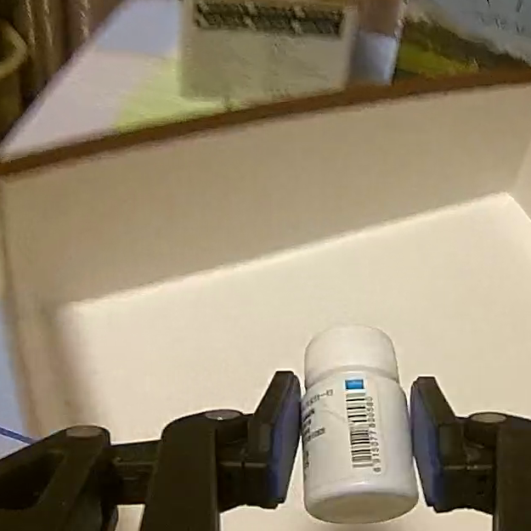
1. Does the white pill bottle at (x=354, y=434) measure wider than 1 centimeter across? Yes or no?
yes
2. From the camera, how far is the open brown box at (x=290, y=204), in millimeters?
roughly 360 millimeters
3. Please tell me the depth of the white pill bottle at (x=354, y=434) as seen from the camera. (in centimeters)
roughly 12.2 centimeters
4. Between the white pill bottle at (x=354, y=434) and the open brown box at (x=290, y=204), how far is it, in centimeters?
roughly 24.8 centimeters
